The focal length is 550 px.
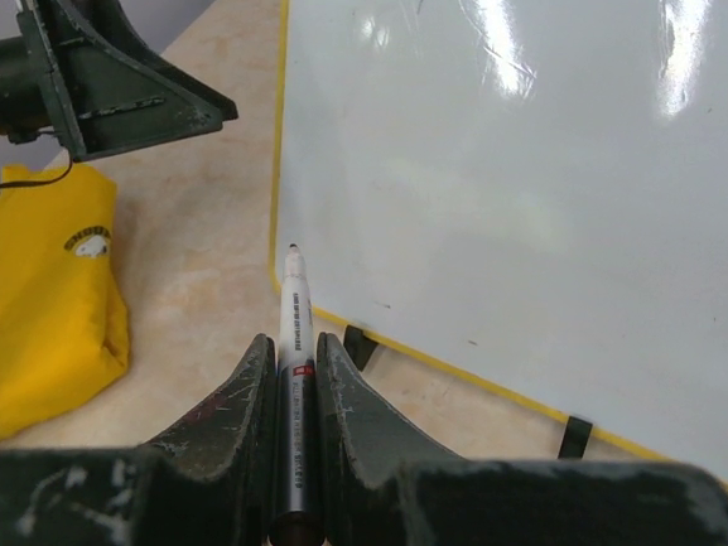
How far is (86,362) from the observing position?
43.1 cm

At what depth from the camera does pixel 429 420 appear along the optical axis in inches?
15.31

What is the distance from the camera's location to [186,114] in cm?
31.1

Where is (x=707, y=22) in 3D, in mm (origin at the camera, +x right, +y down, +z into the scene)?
(149, -109, 249)

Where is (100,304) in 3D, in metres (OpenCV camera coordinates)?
(-0.233, 0.028, 0.462)

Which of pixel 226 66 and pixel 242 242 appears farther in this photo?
pixel 226 66

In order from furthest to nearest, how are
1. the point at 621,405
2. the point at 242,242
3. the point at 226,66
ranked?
the point at 226,66 > the point at 242,242 > the point at 621,405

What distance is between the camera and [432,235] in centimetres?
35.3

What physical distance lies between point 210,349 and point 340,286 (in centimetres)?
14.1

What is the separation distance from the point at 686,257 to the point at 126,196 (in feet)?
1.798

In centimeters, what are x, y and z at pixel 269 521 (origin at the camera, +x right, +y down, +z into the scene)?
(-1.6, 4.3, 9.3)

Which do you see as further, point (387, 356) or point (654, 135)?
point (387, 356)

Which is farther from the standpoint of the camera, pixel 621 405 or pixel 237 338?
pixel 237 338

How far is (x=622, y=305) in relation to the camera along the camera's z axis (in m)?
0.306

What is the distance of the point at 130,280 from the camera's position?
0.532 meters

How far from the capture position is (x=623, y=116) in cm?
27.8

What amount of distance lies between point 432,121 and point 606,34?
9.9 centimetres

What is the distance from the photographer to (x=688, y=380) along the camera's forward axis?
0.299 metres

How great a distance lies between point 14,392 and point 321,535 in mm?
443

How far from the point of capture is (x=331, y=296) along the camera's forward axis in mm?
411

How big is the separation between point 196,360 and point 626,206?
344 mm

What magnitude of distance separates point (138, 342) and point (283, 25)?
11.96 inches

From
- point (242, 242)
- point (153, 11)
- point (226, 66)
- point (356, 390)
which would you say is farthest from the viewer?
point (153, 11)
